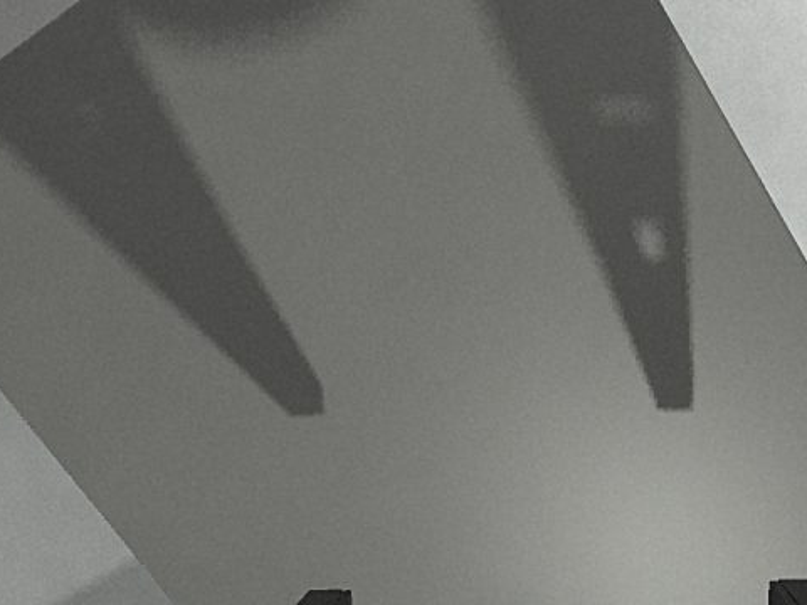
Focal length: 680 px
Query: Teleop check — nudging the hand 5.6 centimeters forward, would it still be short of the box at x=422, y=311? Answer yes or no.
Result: no
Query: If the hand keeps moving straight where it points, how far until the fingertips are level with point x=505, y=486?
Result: It's 3.2 centimeters.
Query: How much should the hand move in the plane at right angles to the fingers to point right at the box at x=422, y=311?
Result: 2.2 centimeters to the left and 3.7 centimeters up, then it's aligned.
